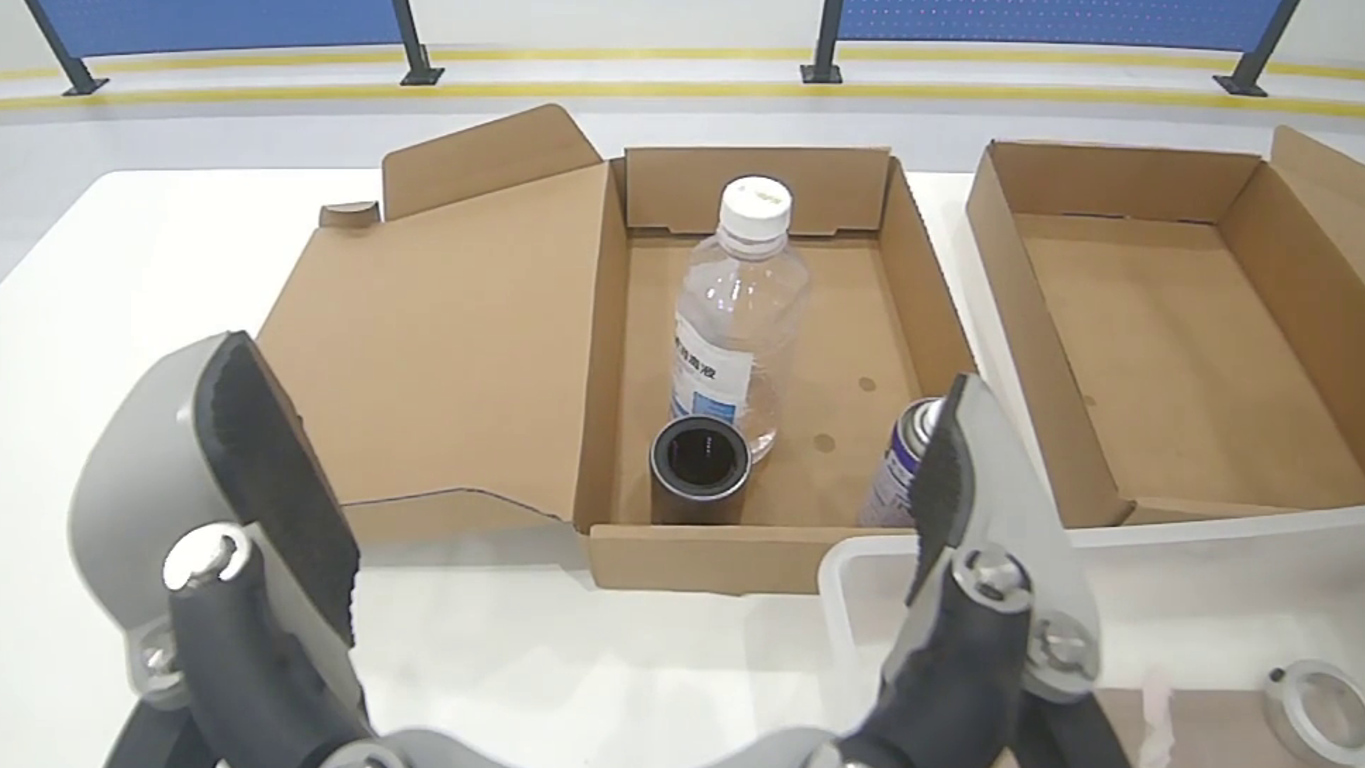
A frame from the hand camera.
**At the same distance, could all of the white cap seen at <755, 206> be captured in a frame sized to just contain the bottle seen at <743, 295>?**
yes

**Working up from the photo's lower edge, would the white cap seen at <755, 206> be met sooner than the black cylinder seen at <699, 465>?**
no

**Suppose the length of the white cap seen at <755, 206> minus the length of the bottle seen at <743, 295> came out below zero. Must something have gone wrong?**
no

